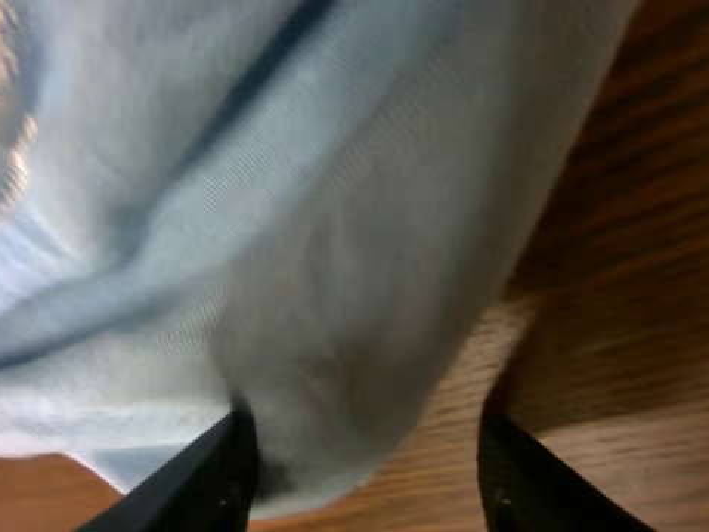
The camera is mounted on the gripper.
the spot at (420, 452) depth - 10.6 cm
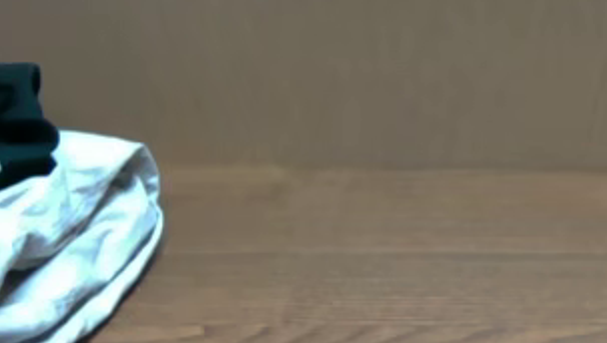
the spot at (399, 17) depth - 55.9 cm
